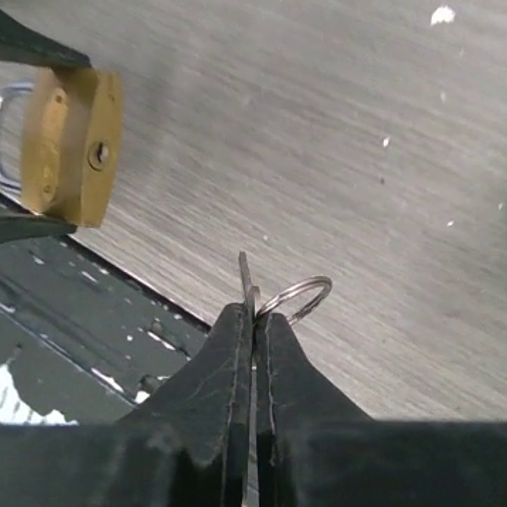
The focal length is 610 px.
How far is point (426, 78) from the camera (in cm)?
28.7
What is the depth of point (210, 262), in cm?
33.2
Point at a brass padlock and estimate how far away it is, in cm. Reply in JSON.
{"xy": [75, 105], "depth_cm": 25.7}
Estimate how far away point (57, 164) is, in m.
0.265
